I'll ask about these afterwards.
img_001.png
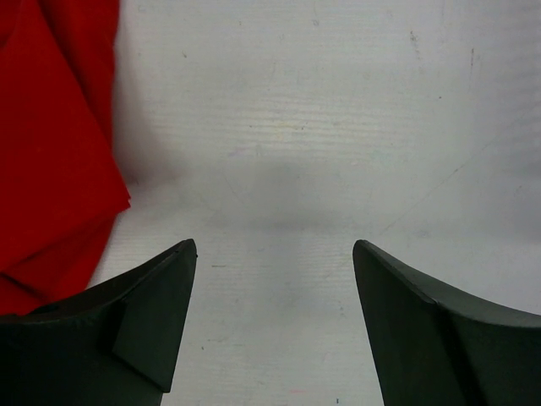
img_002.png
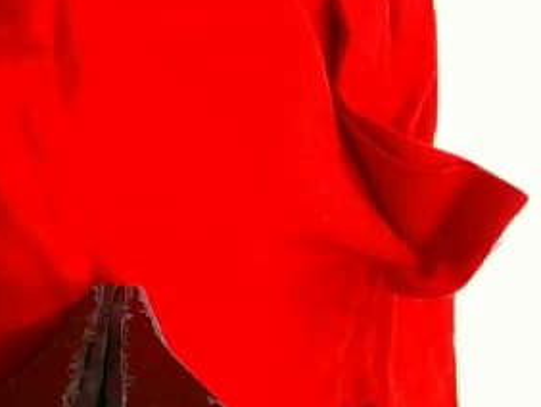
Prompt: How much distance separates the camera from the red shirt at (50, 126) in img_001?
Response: 18.6 cm

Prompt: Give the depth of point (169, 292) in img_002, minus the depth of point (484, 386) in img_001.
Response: 10.0 cm

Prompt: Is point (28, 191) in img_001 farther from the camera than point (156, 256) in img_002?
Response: yes

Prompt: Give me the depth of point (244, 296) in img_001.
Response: 24.5 cm

